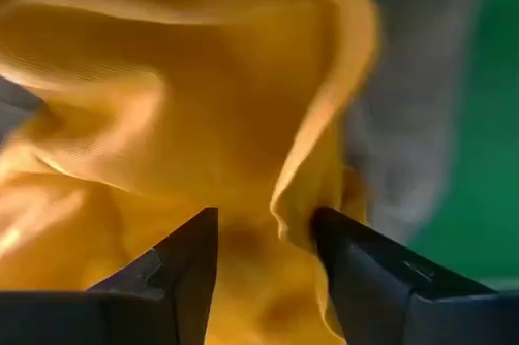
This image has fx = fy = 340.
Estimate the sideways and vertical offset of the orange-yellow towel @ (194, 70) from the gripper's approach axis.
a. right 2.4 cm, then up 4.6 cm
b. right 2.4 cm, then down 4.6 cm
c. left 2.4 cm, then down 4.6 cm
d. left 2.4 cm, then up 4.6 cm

d. left 2.4 cm, then up 4.6 cm

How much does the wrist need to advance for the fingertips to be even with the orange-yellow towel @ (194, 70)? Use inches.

0.6 in

